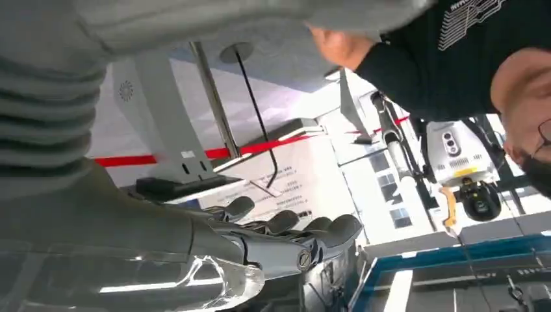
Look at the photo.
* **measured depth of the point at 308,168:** 492 cm
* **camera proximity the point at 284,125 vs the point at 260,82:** the point at 260,82
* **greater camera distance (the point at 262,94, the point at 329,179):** the point at 329,179
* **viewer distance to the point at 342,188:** 543 cm
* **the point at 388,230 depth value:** 516 cm
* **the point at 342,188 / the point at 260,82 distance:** 324 cm
